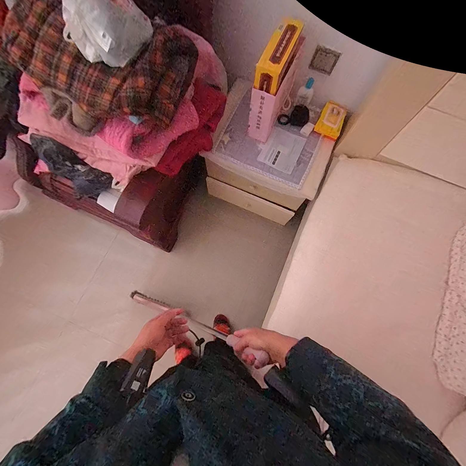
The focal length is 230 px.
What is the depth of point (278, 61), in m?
0.668
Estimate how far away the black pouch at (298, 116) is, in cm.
93.4
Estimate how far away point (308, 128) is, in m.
0.930
